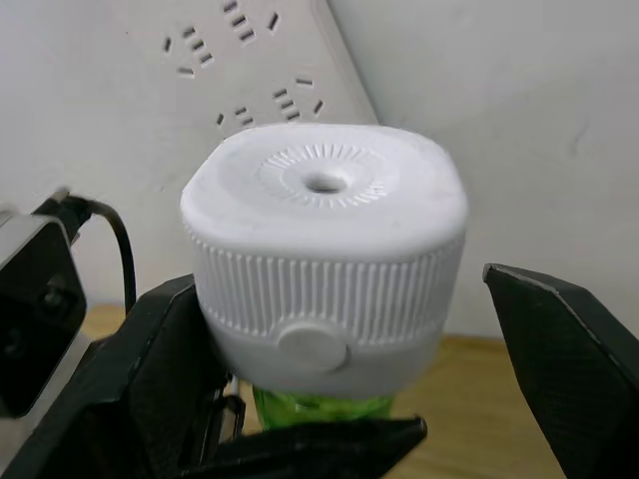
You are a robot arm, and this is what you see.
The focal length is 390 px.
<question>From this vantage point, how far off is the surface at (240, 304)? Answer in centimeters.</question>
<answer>6.8</answer>
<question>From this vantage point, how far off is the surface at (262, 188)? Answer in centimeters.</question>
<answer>7.4</answer>
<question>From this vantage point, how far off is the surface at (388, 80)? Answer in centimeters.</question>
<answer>20.9</answer>
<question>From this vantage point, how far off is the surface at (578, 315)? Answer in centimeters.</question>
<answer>6.7</answer>
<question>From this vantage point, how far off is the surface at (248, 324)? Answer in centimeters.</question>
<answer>6.9</answer>
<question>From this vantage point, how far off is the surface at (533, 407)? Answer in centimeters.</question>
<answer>8.0</answer>
